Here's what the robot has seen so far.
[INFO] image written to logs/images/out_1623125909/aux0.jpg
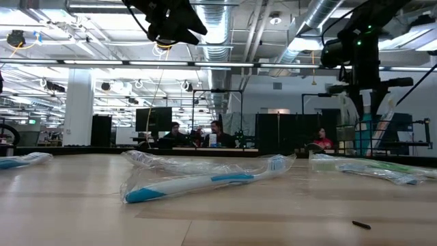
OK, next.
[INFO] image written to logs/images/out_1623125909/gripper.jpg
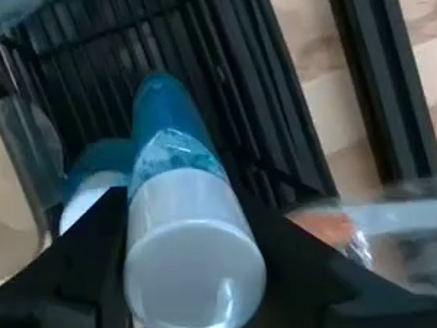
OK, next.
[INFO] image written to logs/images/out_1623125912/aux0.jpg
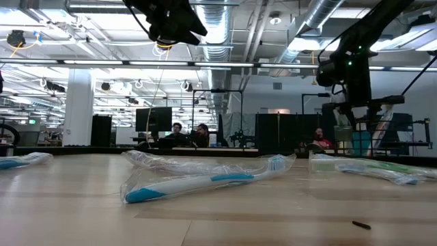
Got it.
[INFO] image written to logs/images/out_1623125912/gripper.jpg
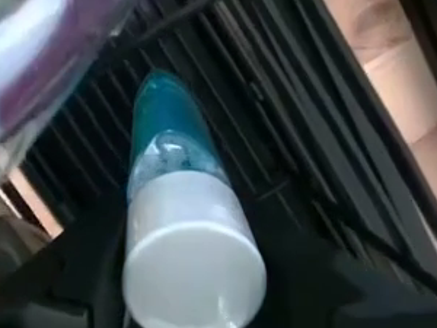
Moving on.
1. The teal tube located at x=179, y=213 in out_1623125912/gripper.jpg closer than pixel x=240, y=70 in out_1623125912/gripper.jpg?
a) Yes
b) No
a
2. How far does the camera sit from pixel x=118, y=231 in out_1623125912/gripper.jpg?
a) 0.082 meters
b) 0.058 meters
a
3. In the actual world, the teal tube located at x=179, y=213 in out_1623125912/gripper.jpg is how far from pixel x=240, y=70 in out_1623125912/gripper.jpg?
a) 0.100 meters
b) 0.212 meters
a
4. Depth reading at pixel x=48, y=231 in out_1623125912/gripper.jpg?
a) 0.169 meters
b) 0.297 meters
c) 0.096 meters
a
